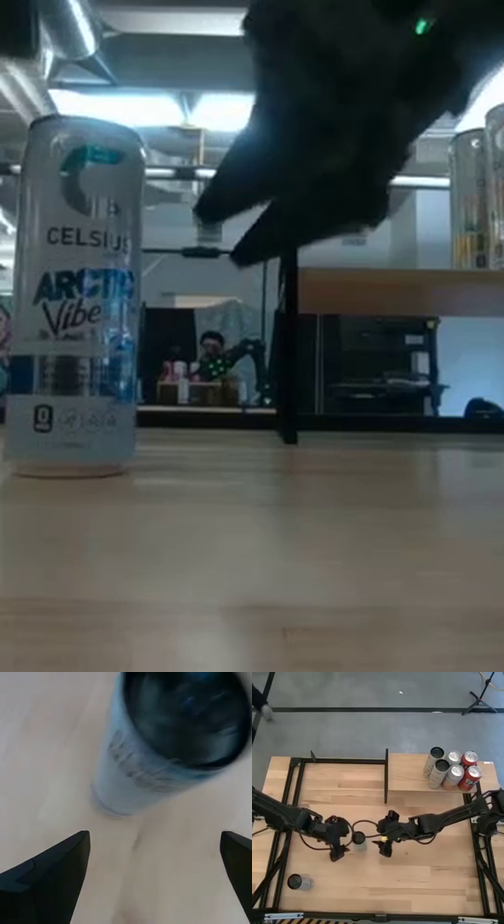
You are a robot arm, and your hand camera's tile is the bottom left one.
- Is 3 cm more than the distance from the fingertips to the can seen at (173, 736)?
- Nope
